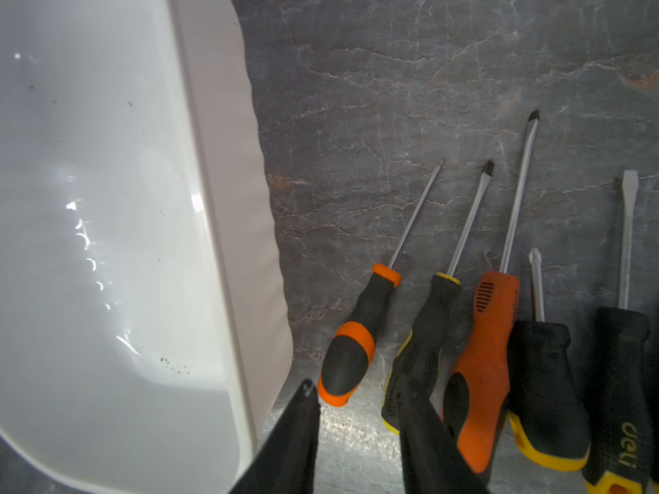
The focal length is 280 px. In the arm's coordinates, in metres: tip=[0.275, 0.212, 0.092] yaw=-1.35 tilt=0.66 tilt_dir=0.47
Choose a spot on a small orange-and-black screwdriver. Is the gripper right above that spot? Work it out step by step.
Small orange-and-black screwdriver: at (360, 334)
Spot straight below the gripper: (381, 351)
Gap right in the picture ≈ -0.010 m
Gap up in the picture ≈ 0.012 m
Picture right, in the arm's axes = (cos(yaw), sin(yaw)) = (cos(-1.35), sin(-1.35)) = (0.219, -0.976)
Picture up, in the arm's axes = (-sin(yaw), cos(yaw)) = (0.976, 0.219)
Move = gap right × picture right + gap up × picture up = -0.010 × (0.219, -0.976) + 0.012 × (0.976, 0.219) = (0.010, 0.012) m
New position = tip + move = (0.275, 0.212) + (0.010, 0.012) = (0.285, 0.224) m
Length of the move = √(0.010² + 0.012²) = 0.016 m
Lined up (within 0.02 m)? 0.016 < 0.02, so yes
